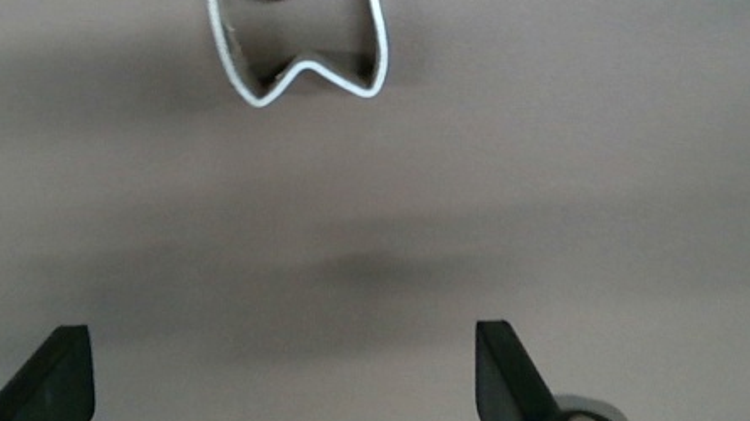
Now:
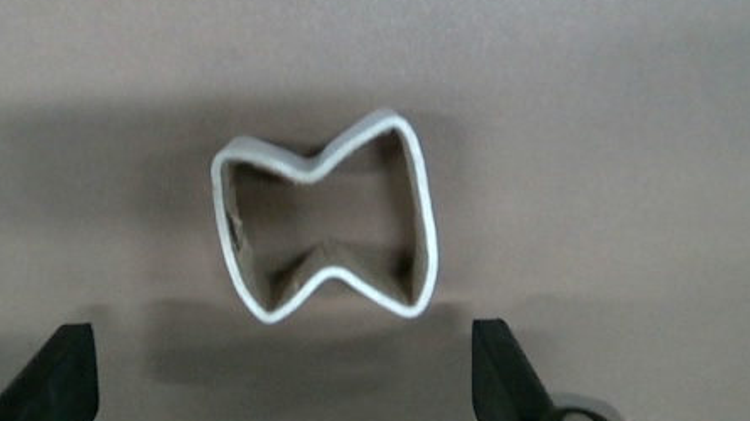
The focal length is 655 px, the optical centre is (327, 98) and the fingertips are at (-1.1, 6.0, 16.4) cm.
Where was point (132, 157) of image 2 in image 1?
out of view
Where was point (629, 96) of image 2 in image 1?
out of view
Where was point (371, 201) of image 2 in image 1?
[338, 16]
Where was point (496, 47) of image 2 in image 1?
out of view
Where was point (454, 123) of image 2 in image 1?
out of view
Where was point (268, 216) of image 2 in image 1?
[256, 31]
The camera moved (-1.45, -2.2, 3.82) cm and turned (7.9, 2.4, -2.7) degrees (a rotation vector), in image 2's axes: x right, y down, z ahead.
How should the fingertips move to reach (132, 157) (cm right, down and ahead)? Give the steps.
Match in image 1: out of view, so can't triangulate
Estimated depth ~ 15.4 cm
Right of the camera = (x - centre x) * depth / focal length = (132 - 327) * 15.4 / 655 = -4.6 cm
Down from the camera = (y - centre y) * depth / focal length = (157 - 98) * 15.4 / 655 = 1.4 cm
Offset = (right, down, depth) - fingertips = (-4.6, 1.4, 15.4) - (-1.1, 6.0, 16.4) = (-3.5, -4.6, -1.0) cm
Would closing now pinch that exact spot? no
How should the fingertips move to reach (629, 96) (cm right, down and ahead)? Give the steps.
Match in image 1: out of view, so can't triangulate
Estimated depth ~ 15.2 cm
Right of the camera = (x - centre x) * depth / focal length = (629 - 327) * 15.2 / 655 = 7.0 cm
Down from the camera = (y - centre y) * depth / focal length = (96 - 98) * 15.2 / 655 = 0.0 cm
Offset = (right, down, depth) - fingertips = (7.0, 0.0, 15.2) - (-1.1, 6.0, 16.4) = (8.1, -6.0, -1.2) cm
Would closing now pinch that exact spot? no
